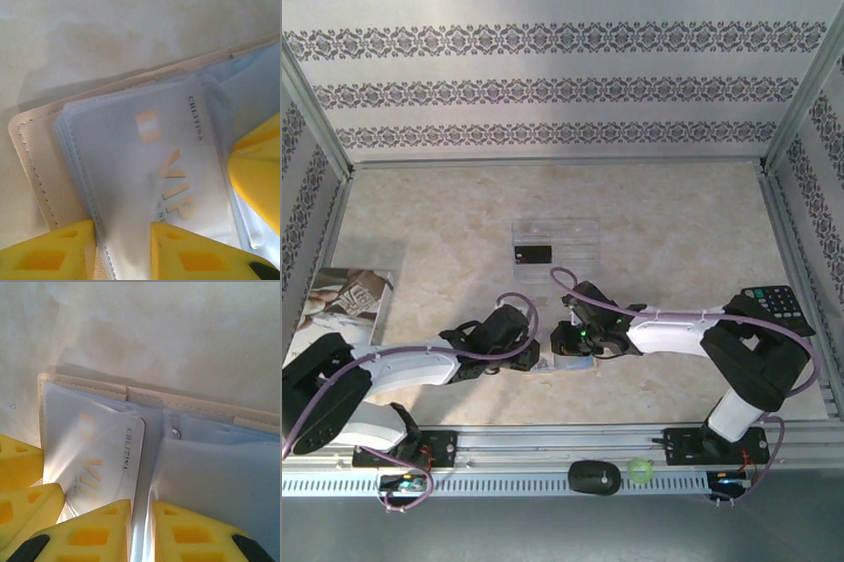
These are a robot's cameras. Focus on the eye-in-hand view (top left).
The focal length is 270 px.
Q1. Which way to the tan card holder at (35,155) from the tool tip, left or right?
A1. left

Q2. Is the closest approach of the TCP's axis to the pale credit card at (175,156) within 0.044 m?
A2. Yes.

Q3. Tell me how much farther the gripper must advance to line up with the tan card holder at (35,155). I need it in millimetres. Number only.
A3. 13

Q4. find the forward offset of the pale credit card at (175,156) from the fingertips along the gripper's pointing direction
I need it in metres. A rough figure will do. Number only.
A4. 0.02

